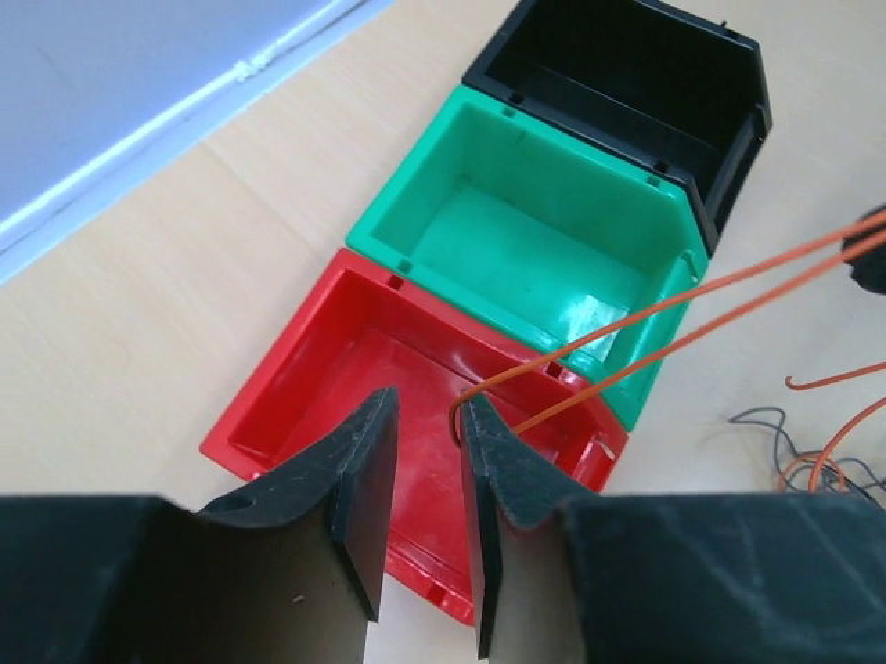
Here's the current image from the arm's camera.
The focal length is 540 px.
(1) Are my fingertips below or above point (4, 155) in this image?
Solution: below
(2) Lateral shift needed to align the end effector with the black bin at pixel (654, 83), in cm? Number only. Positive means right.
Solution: 15.0
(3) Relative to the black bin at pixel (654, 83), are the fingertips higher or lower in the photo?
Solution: lower
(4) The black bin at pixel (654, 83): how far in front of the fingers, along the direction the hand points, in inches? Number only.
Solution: 11.4
